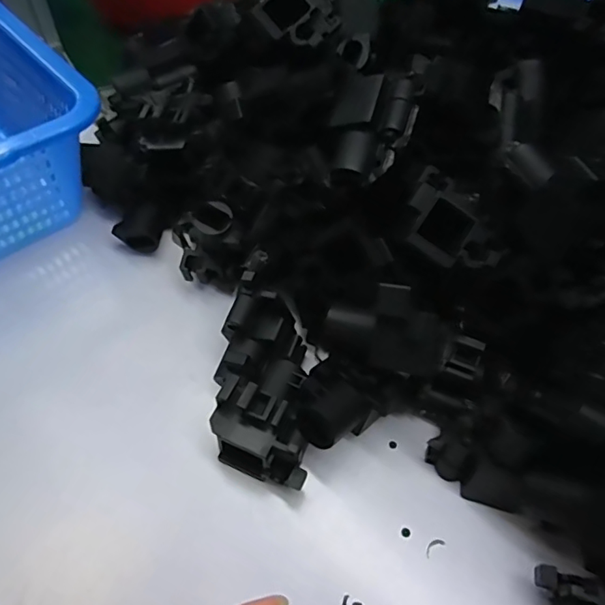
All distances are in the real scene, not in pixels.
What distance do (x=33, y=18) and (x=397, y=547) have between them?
2.034ft

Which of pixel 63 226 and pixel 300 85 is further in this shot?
pixel 63 226

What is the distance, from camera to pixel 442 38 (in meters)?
0.406

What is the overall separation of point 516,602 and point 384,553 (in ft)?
0.249

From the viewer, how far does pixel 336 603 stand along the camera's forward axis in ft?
0.920

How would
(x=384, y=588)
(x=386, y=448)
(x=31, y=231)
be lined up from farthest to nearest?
(x=31, y=231) → (x=386, y=448) → (x=384, y=588)

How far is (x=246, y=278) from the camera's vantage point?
0.338 metres

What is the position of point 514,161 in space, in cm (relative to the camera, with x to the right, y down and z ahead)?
(12.7, -8.4, 30.1)

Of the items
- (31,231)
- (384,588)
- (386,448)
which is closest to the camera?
(384,588)

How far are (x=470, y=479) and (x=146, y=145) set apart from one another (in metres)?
0.335

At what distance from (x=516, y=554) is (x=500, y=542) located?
1.0cm

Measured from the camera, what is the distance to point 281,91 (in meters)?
0.365

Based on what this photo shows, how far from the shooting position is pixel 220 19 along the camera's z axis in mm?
426

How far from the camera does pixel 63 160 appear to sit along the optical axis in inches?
15.09

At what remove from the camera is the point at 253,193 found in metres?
0.379

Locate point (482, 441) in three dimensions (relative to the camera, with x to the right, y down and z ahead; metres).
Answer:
(0.104, 0.081, 0.292)

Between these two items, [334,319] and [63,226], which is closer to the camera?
[334,319]

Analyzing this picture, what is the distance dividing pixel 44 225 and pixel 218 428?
0.809 ft

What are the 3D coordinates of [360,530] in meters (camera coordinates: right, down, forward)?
(0.035, 0.137, 0.303)

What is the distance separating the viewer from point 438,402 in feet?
1.109

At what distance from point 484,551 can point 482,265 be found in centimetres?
17.1

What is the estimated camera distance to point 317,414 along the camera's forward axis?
29.4 cm

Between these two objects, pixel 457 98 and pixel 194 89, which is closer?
pixel 457 98
